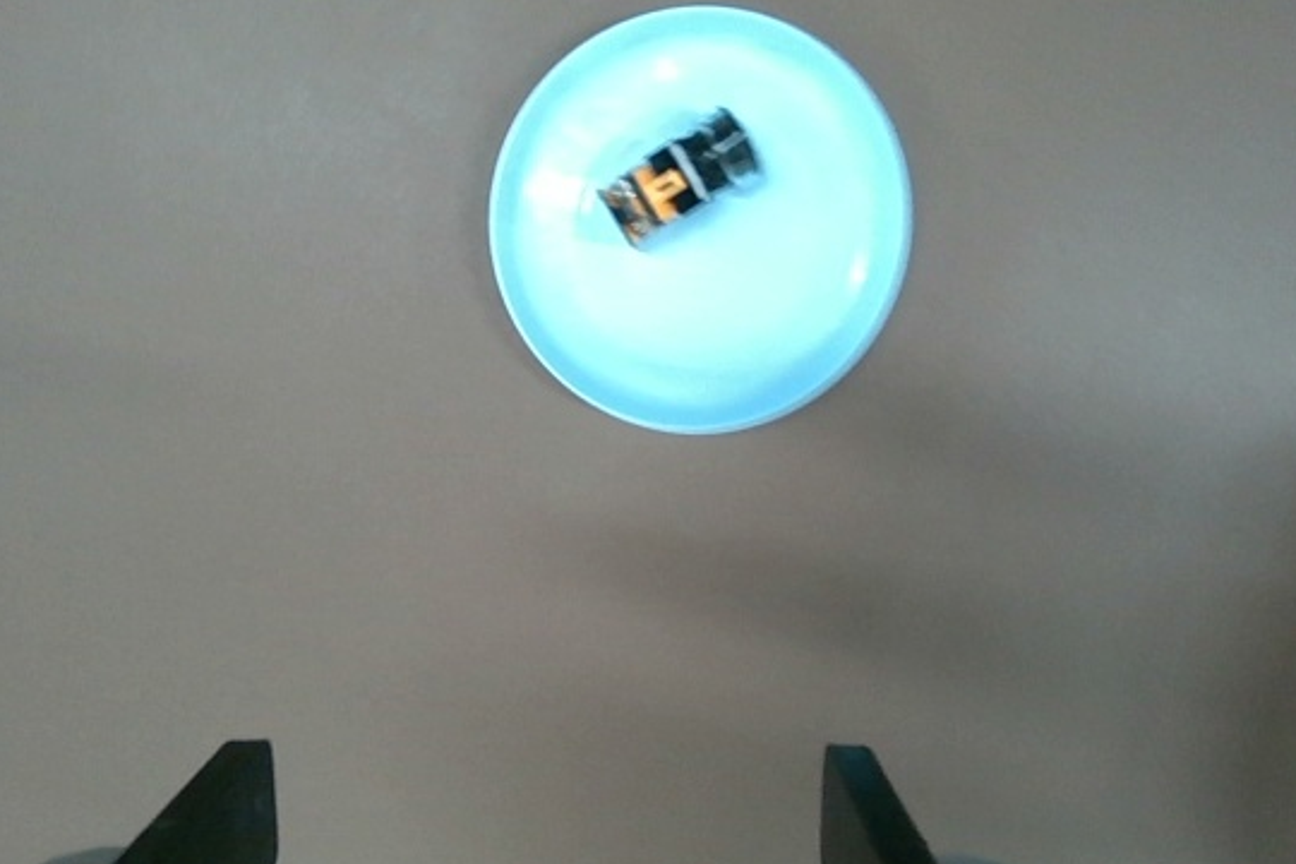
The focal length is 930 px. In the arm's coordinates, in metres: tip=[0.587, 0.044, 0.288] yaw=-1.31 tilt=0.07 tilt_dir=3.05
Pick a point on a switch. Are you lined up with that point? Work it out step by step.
Switch: pixel (678, 183)
Going straight down, the gripper lands at: (602, 476)
Offset right in the picture ≈ 0.037 m
Offset up in the picture ≈ 0.134 m
Picture right, in the arm's axes = (cos(yaw), sin(yaw)) = (cos(-1.31), sin(-1.31)) = (0.258, -0.966)
Picture up, in the arm's axes = (-sin(yaw), cos(yaw)) = (0.966, 0.258)
Move = offset right * picture right + offset up * picture up = 0.037 * (0.258, -0.966) + 0.134 * (0.966, 0.258) = (0.139, -0.001) m
Target = tip + move = (0.587, 0.044) + (0.139, -0.001) = (0.726, 0.043) m
Distance to move = sqrt(0.139^2 + (-0.001)^2) = 0.139 m
Lined up (within 0.02 m)? 0.139 >= 0.02, so no
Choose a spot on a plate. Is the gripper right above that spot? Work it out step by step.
Plate: pixel (757, 327)
Going straight down, the gripper lands at: (602, 476)
Offset right in the picture ≈ 0.075 m
Offset up in the picture ≈ 0.071 m
Picture right, in the arm's axes = (cos(yaw), sin(yaw)) = (cos(-1.31), sin(-1.31)) = (0.258, -0.966)
Picture up, in the arm's axes = (-sin(yaw), cos(yaw)) = (0.966, 0.258)
Move = offset right * picture right + offset up * picture up = 0.075 * (0.258, -0.966) + 0.071 * (0.966, 0.258) = (0.088, -0.054) m
Target = tip + move = (0.587, 0.044) + (0.088, -0.054) = (0.675, -0.010) m
Distance to move = sqrt(0.088^2 + (-0.054)^2) = 0.103 m
Lined up (within 0.02 m)? 0.103 >= 0.02, so no
